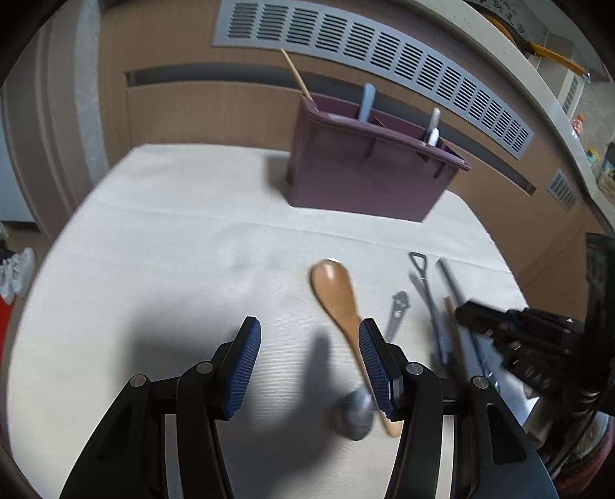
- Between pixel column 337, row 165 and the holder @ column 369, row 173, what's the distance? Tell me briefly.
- Straight line: 3.5 cm.
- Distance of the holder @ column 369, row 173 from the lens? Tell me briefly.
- 21.4 cm from the camera.
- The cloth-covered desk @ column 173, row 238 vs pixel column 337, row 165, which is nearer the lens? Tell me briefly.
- the cloth-covered desk @ column 173, row 238
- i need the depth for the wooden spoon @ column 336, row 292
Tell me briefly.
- 17.7 cm from the camera.
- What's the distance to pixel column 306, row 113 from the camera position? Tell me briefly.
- I'd estimate 17.1 cm.
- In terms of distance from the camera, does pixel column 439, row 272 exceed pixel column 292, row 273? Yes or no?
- yes
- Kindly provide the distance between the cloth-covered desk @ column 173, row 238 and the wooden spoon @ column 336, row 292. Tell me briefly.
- ~14.2 cm
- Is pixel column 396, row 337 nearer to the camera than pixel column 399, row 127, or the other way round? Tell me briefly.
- Pixel column 396, row 337 is nearer.
